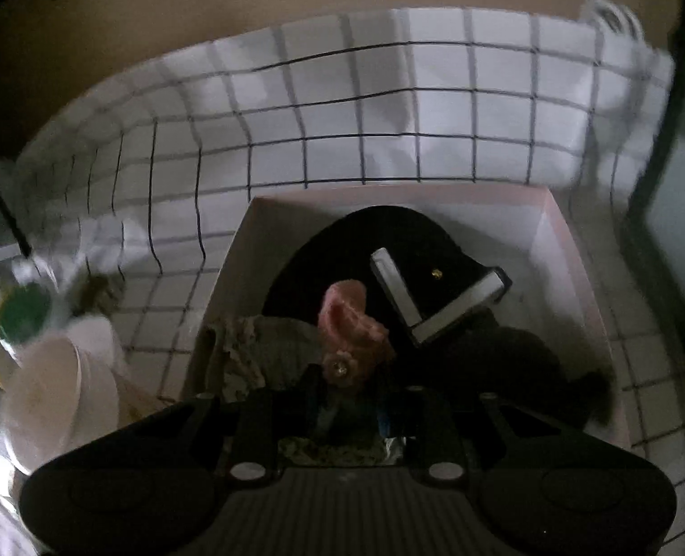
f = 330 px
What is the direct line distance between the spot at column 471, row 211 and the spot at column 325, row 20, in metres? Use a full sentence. From the spot at column 471, row 211 to the spot at column 325, row 20 it is 0.165m.
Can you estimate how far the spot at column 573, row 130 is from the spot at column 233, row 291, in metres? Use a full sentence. The vector from the spot at column 233, row 291 to the spot at column 573, row 130 has a length of 0.261m.
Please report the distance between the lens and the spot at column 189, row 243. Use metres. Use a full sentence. The camera's distance to the spot at column 189, row 243 comes out to 0.270m.
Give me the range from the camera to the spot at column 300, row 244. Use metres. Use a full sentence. The camera's distance to the spot at column 300, row 244 comes out to 0.219m.
